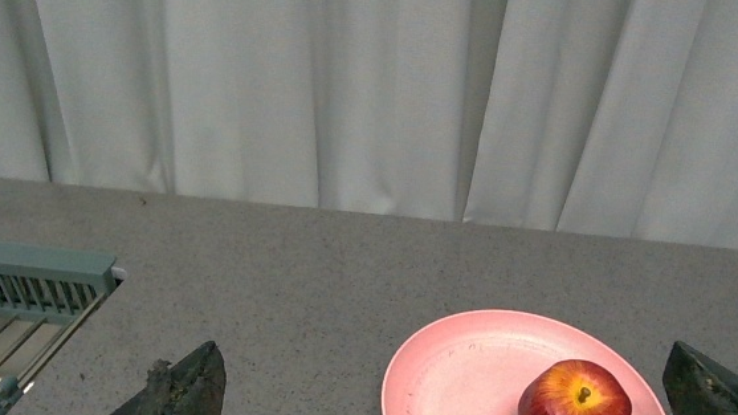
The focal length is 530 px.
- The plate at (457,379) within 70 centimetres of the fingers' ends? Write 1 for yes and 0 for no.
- 1
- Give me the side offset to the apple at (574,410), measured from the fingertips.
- 11.8 centimetres right
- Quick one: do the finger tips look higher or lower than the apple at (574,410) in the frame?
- higher
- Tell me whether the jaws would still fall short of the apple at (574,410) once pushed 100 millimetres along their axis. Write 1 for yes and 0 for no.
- 1
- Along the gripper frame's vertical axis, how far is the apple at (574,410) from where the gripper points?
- 20.4 centimetres down
